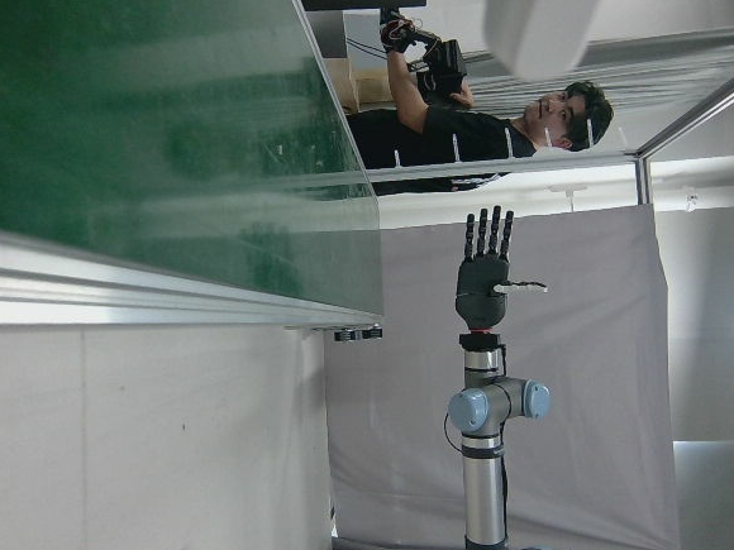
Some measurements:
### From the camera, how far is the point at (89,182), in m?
Roughly 0.170 m.

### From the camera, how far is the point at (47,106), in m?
Roughly 0.152 m.

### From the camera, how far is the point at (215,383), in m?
Roughly 0.830 m.

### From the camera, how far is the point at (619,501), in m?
Roughly 1.583 m.

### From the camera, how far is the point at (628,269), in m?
Roughly 1.625 m.

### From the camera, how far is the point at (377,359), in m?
Roughly 1.694 m.

